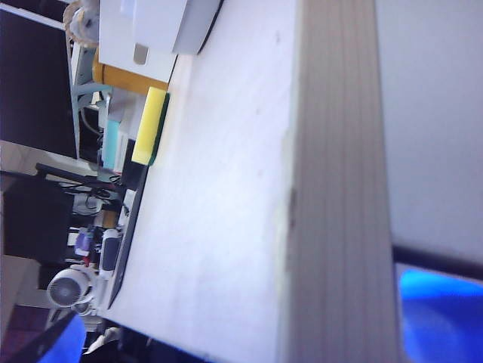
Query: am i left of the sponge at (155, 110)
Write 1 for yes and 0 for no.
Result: 0
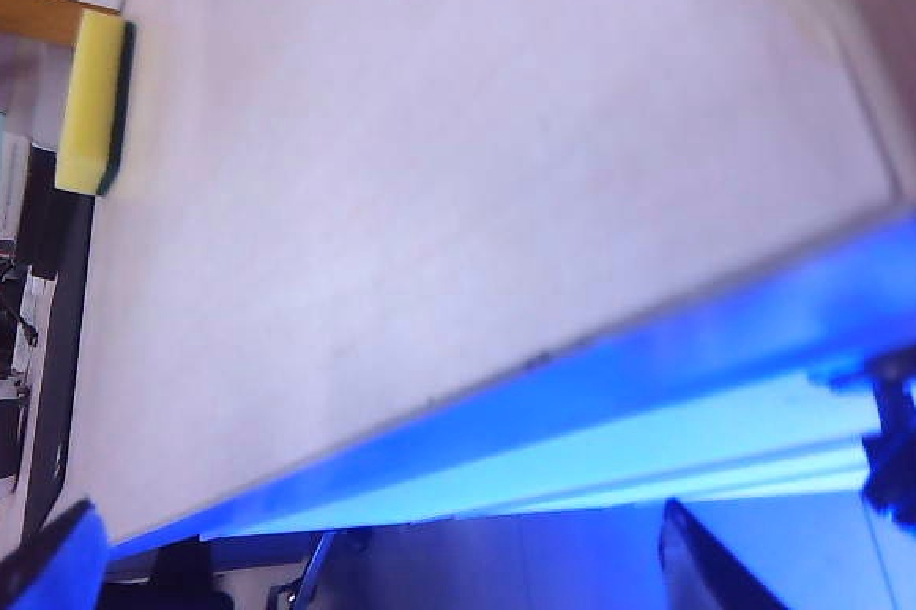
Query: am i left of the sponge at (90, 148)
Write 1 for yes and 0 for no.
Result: 0
